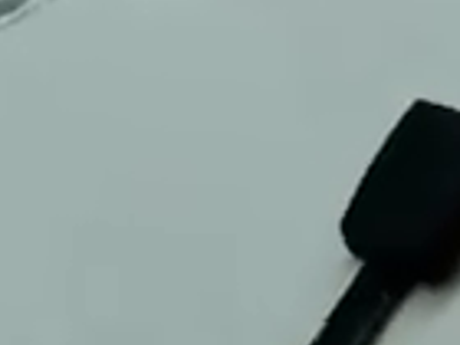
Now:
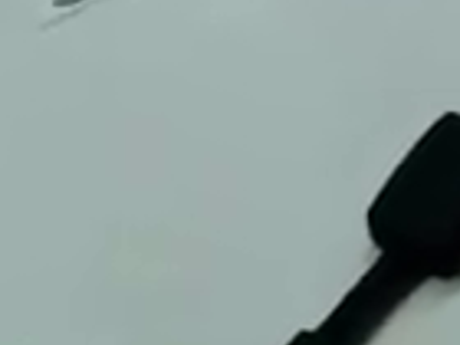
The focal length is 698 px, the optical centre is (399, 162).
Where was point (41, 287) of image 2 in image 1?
[4, 336]
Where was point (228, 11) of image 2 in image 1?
[171, 7]
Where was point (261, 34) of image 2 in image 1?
[208, 29]
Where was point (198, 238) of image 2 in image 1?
[163, 266]
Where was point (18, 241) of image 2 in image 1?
out of view
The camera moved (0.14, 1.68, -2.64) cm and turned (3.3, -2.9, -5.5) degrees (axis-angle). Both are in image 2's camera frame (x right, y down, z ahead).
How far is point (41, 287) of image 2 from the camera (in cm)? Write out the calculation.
Match in image 1: (4, 336)
Lens distortion: too large to triangulate
Depth ~ 30.0 cm
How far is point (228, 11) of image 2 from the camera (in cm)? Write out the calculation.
Match in image 1: (171, 7)
Lens distortion: too large to triangulate
Depth ~ 47.2 cm
